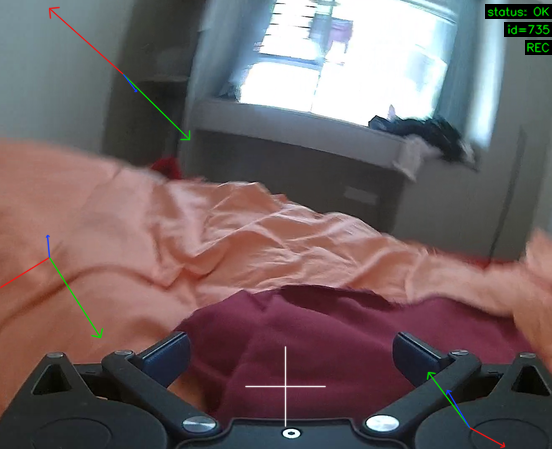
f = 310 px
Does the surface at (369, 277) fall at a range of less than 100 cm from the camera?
Yes
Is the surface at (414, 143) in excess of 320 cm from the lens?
No
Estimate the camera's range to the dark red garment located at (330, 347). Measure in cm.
Estimated at 22.7 cm.
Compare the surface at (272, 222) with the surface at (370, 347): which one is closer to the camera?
The surface at (370, 347).
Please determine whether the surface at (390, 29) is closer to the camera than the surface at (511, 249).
No
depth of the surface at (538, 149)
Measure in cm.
The surface at (538, 149) sits about 154.9 cm away.
